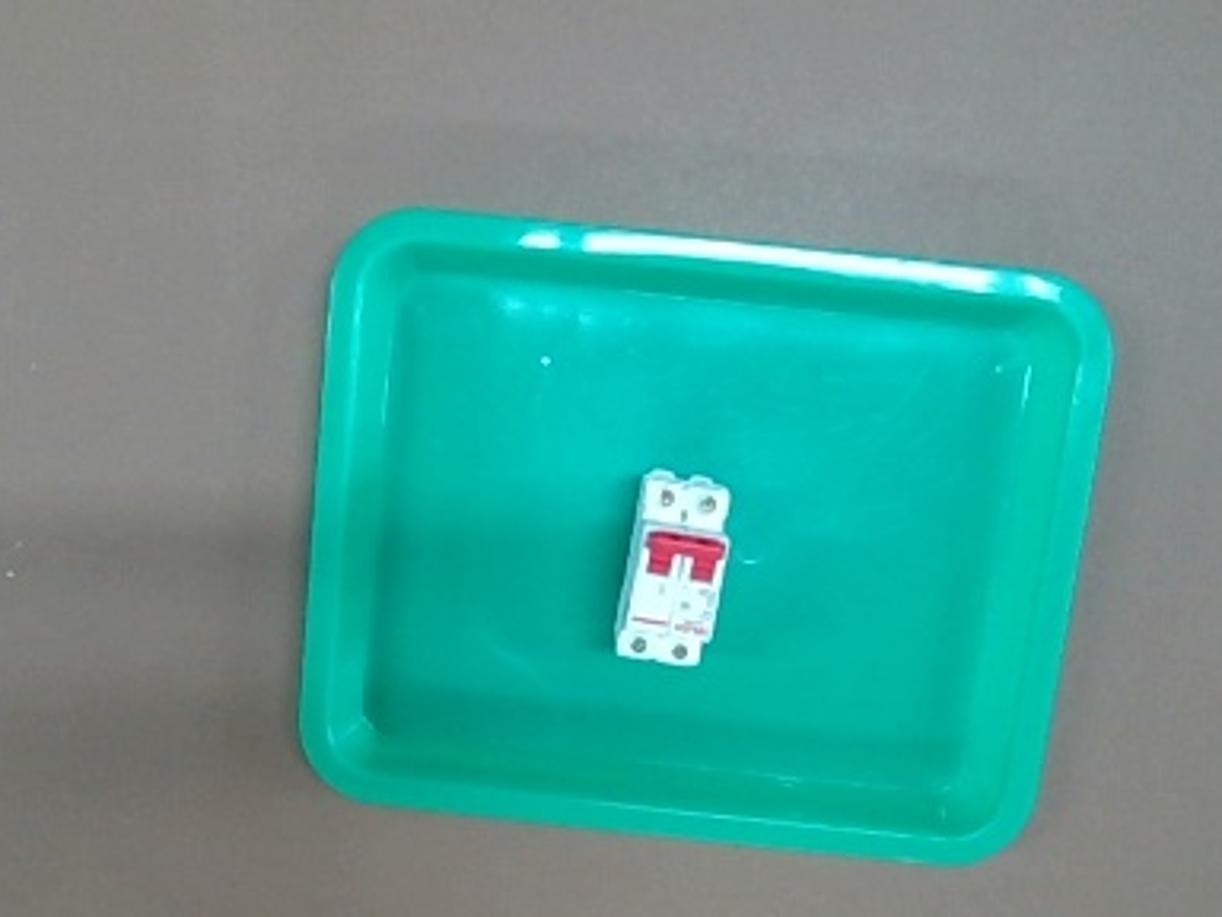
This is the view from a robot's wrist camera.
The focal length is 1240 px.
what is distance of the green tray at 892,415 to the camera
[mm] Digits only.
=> 547
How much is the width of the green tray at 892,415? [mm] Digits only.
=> 329
